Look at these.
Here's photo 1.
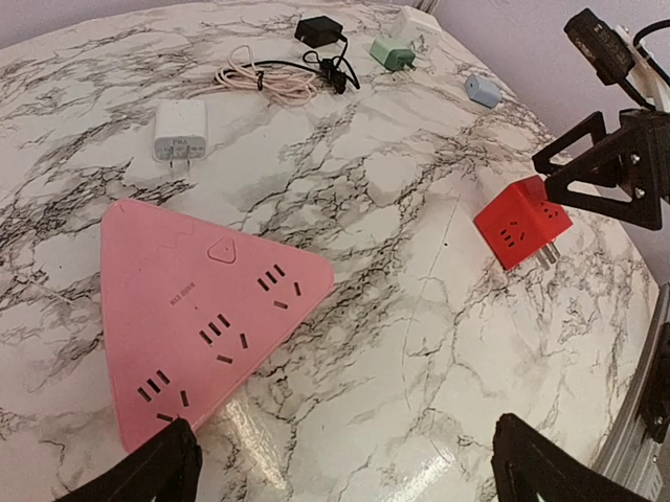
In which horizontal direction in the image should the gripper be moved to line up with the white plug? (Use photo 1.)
Left.

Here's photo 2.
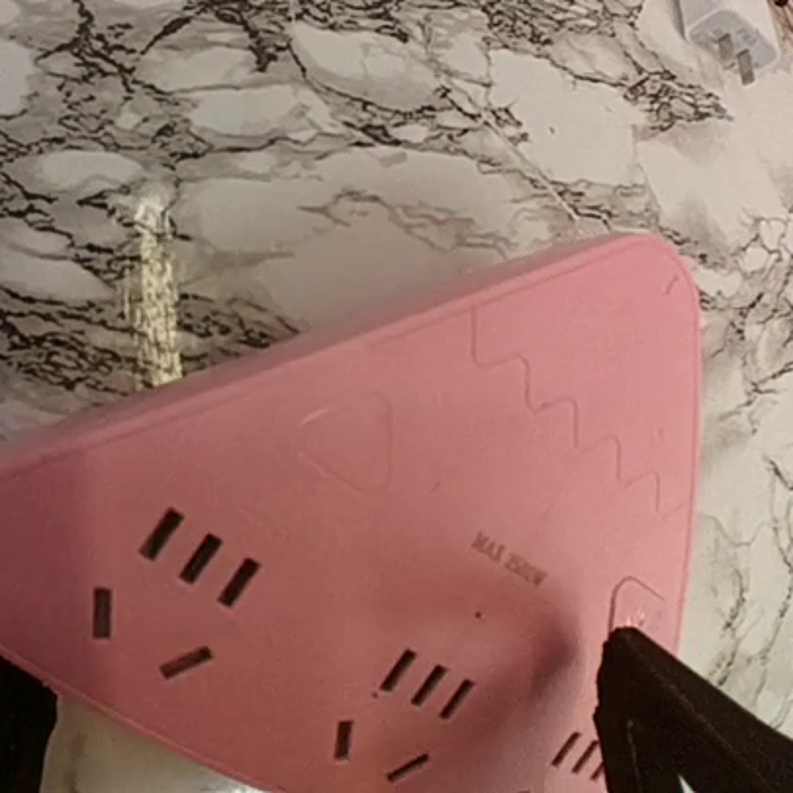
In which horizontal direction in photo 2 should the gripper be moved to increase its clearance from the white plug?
Left.

